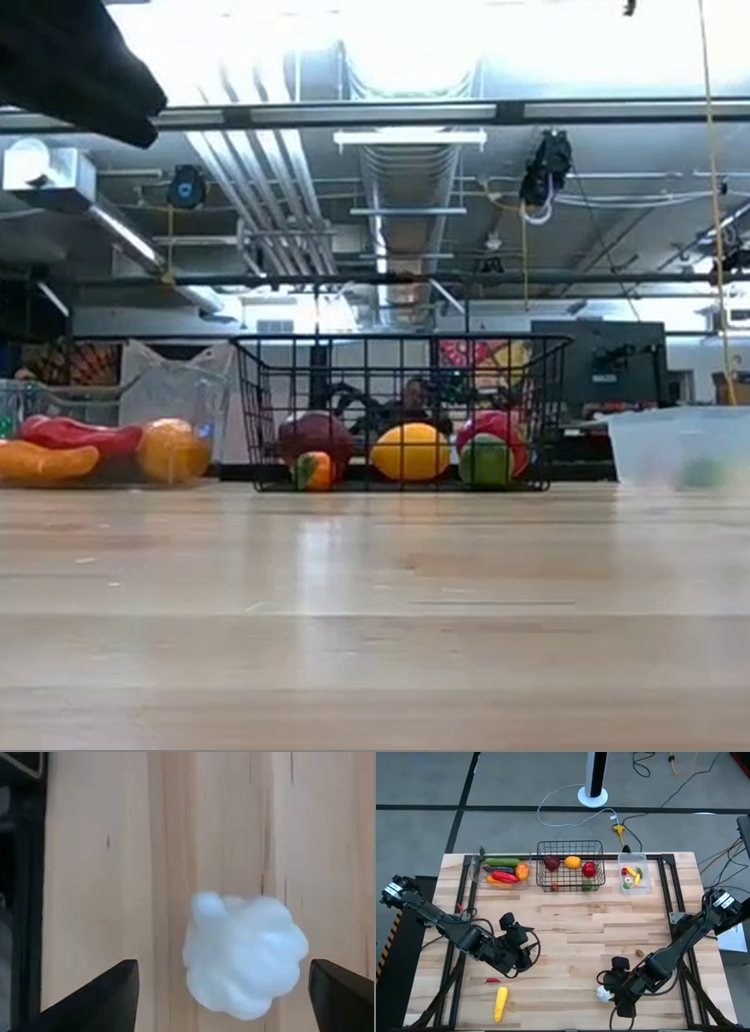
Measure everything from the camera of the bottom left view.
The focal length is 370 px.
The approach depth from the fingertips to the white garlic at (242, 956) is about 4.1 centimetres.
